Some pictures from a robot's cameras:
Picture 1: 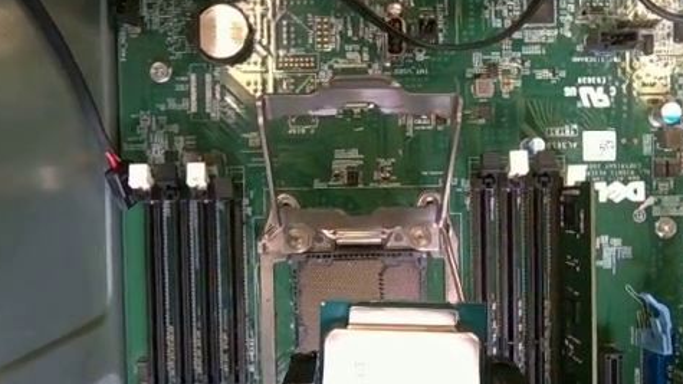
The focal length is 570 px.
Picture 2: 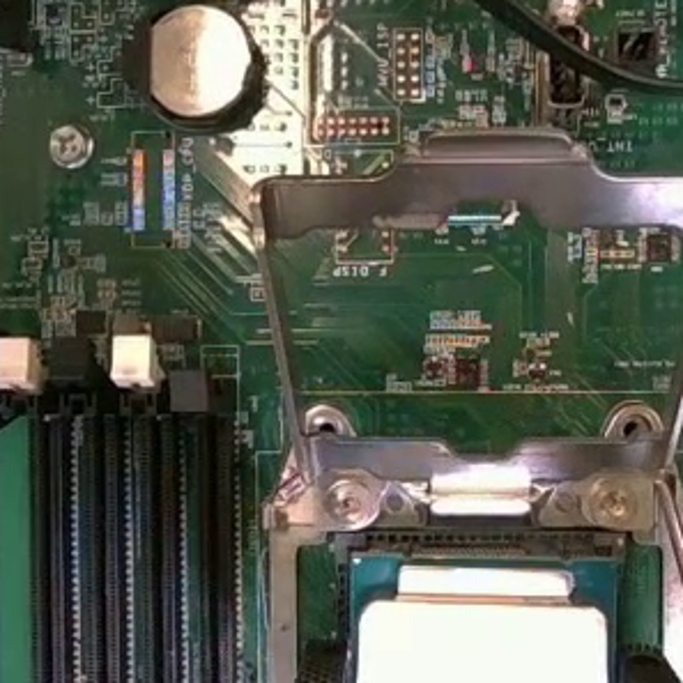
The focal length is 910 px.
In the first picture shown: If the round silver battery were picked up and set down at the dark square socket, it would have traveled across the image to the right.
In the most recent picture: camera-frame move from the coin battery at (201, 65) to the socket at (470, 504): 0.047 m right, 0.077 m down and 0.003 m back
